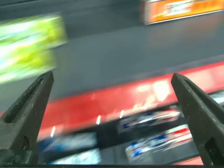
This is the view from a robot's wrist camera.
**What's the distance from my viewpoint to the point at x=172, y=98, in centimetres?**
21.1 centimetres

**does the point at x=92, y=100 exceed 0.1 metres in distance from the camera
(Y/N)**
Y

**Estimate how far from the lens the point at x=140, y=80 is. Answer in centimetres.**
21.0 centimetres

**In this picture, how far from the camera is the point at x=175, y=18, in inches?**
12.9 inches

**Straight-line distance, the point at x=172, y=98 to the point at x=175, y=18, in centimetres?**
20.2 centimetres

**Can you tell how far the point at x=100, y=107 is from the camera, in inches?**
7.7 inches

